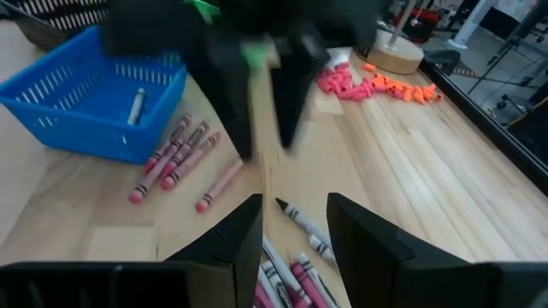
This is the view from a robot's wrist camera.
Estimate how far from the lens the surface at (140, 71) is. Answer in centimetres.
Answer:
32.9 cm
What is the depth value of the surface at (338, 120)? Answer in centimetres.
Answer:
38.2 cm
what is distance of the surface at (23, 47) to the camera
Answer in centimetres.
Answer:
33.8 cm
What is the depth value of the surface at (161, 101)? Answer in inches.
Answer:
9.3 in
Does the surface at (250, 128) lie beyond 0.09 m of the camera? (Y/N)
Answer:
Y
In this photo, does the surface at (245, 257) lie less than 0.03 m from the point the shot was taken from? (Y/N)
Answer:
N
